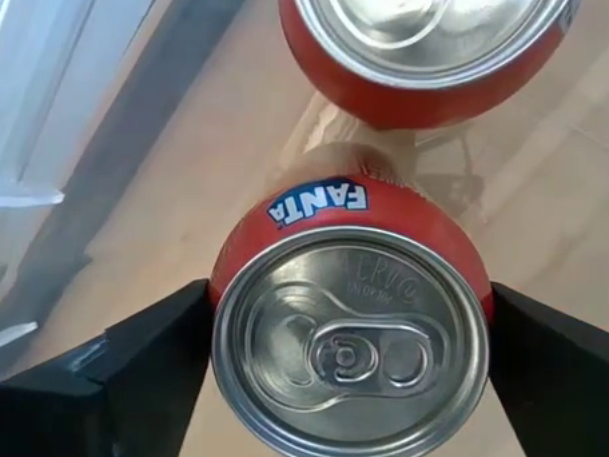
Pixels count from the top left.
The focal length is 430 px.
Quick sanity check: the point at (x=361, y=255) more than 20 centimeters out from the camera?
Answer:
no
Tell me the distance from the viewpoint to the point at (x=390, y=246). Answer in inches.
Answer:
about 3.3 inches
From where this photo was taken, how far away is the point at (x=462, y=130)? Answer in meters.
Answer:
about 0.206 meters
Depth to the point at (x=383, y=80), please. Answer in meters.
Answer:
about 0.088 meters
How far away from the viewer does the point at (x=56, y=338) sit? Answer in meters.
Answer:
about 0.256 meters
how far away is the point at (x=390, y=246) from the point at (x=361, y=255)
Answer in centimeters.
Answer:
about 0.6 centimeters
